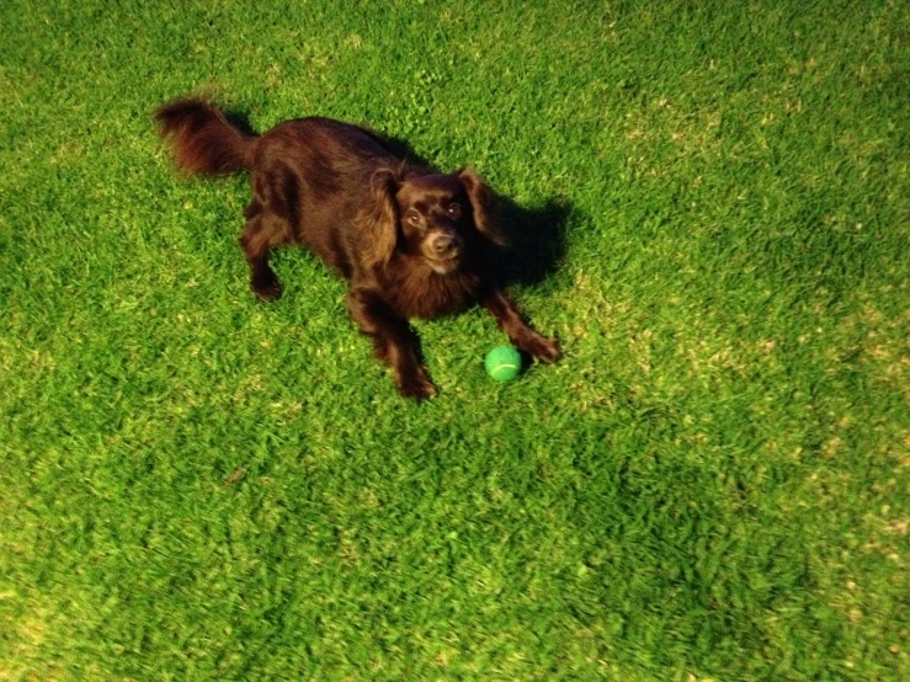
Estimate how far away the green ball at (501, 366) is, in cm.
287.3
